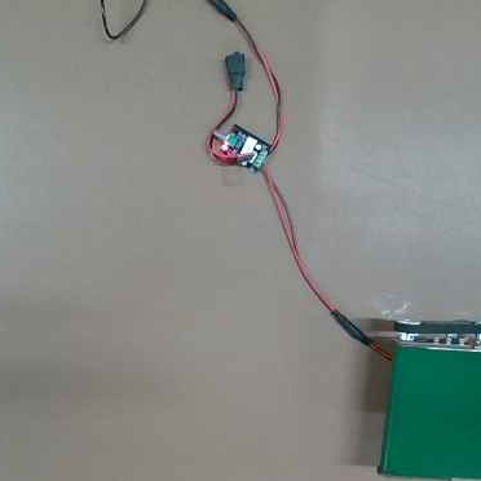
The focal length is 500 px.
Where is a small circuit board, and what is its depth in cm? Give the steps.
Position in the image: (239, 145)
Endpoints: (221, 134), (264, 160)
Apparent span = √((264 - 221)² + (160 - 134)²) = 50 px
Physical span ≈ 5.6 cm
Distance = focal length · physical span / apparent span = 500 · 5.6 / 50 = 56.0 cm
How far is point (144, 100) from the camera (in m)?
0.56
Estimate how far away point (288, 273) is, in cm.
59.5
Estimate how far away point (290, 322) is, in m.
0.60
